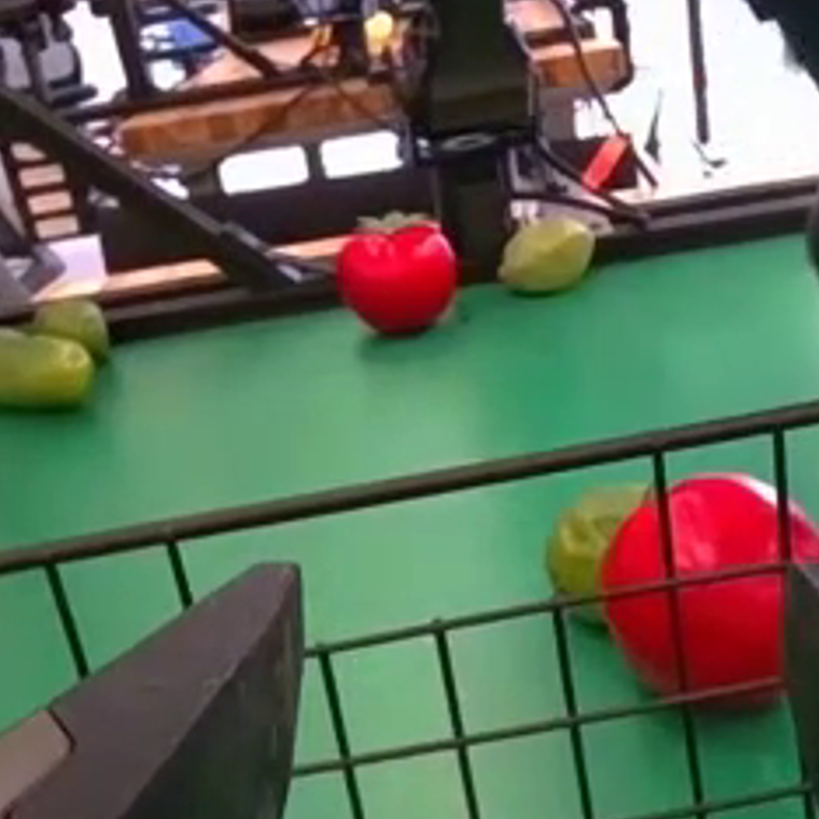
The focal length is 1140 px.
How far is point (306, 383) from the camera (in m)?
0.64
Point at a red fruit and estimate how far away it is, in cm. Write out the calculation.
Position in the image: (393, 264)
Opposite edges: (341, 292), (458, 269)
Size in the image = √((458 - 341)² + (292 - 269)²) = 119 px
True size ≈ 6.9 cm
Depth = focal length × true size / size in the image = 1140 × 6.9 / 119 = 66.1 cm
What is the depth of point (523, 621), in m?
0.39
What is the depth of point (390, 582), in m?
0.43
